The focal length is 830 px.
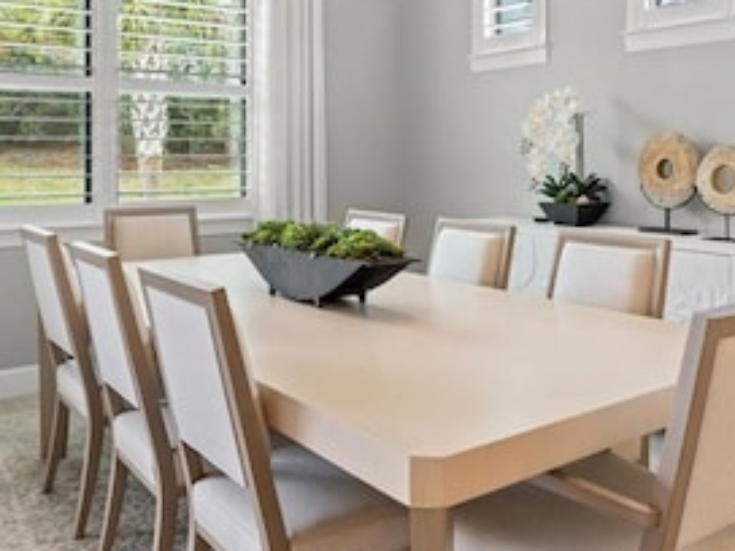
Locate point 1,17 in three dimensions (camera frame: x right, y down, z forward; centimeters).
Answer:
(-173, -124, 402)

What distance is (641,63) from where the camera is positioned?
363cm

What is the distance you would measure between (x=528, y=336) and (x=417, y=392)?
51 cm

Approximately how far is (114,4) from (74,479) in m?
2.39

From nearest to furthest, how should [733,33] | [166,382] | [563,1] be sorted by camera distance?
[166,382] → [733,33] → [563,1]

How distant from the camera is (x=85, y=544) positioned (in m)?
2.69

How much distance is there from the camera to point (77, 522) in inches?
107

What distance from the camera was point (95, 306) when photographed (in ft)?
7.22

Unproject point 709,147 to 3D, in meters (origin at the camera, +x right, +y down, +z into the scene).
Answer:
(1.46, -0.54, 3.37)

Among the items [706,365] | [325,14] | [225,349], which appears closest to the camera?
[706,365]

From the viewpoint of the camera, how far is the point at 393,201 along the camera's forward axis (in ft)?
17.5

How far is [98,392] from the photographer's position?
2.60 metres

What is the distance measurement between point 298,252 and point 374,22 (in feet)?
10.2

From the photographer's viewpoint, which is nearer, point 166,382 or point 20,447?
point 166,382

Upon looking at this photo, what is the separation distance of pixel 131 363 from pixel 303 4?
3.23 meters

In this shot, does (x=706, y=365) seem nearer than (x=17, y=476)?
Yes

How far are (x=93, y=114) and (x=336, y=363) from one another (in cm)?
302

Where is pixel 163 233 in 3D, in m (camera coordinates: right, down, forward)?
(-0.86, -0.19, 3.65)

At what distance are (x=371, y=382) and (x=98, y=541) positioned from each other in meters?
1.46

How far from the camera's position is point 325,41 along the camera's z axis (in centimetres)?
490

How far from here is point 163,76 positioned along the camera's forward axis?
4474mm

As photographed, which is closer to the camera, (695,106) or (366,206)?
(695,106)

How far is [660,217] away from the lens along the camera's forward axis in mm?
3629
